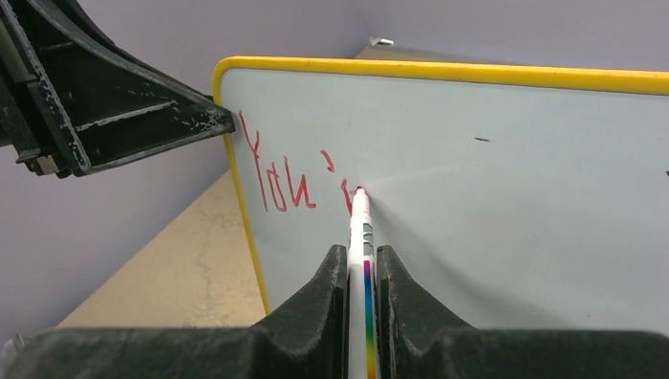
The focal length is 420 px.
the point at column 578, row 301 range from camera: 15.7 centimeters
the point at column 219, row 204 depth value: 61.6 centimeters
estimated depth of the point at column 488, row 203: 16.9 centimeters
